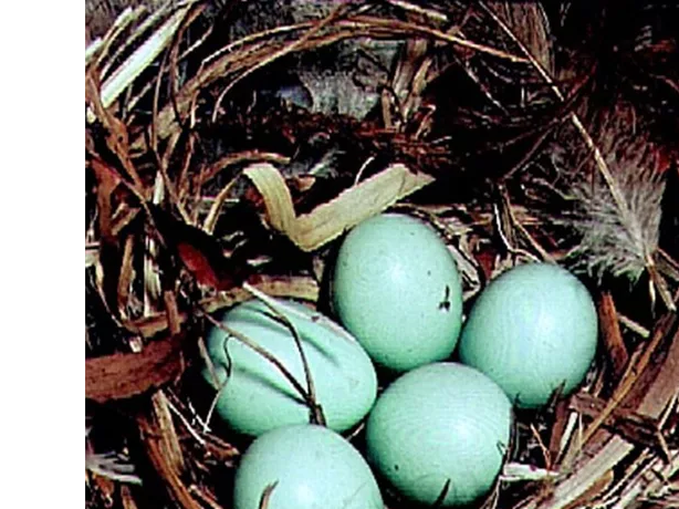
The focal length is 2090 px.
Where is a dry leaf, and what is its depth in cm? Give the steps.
Pixel: (133, 371)
Opposite edges: (84, 387), (179, 355)
Size in the image = √((179 - 84)² + (387 - 355)²) = 100 px
True size ≈ 1.7 cm
Distance from the camera = focal length × true size / size in the image = 2090 × 1.7 / 100 = 35.5 cm
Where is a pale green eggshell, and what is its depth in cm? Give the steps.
Pixel: (271, 387)
Opposite edges: (209, 354), (375, 385)
Size in the image = √((375 - 209)² + (385 - 354)²) = 169 px
True size ≈ 3.0 cm
Distance from the camera = focal length × true size / size in the image = 2090 × 3.0 / 169 = 37.1 cm
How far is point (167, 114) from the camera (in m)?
0.390
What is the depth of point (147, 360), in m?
0.353
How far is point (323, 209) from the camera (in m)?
0.396
